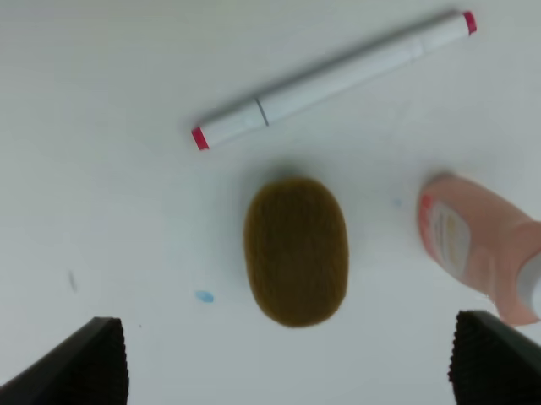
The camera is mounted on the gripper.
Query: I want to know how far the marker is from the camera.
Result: I'd estimate 25.5 cm.
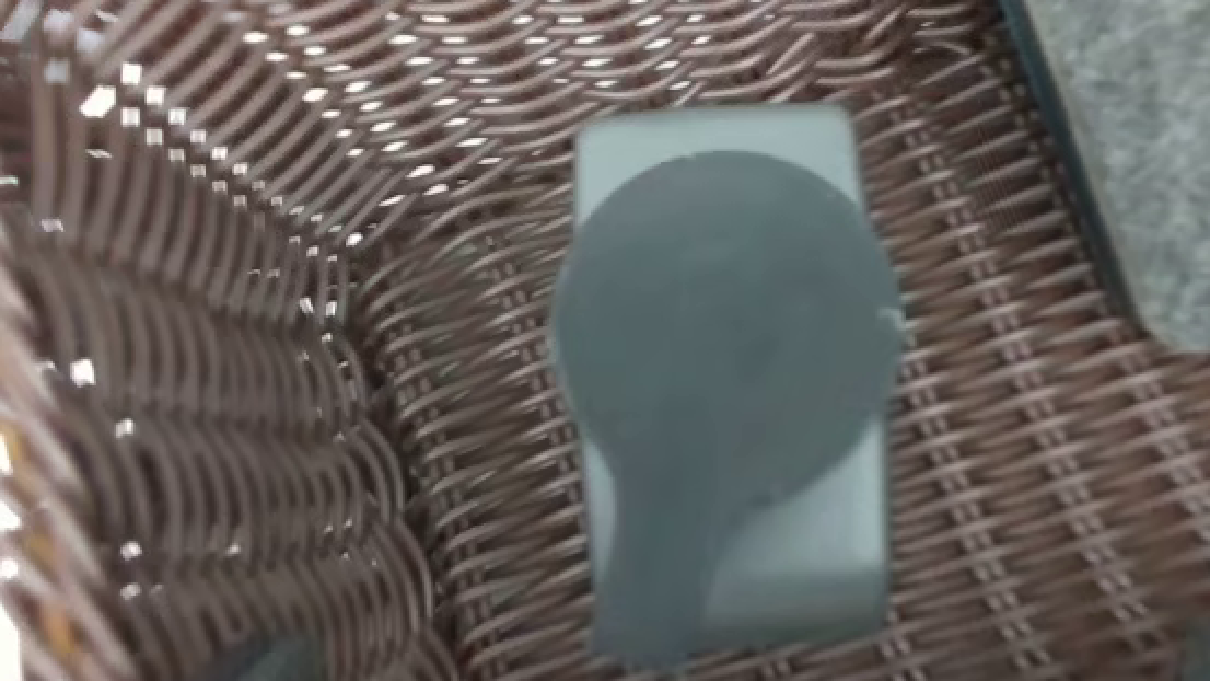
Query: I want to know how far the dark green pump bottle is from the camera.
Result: I'd estimate 12.3 cm.
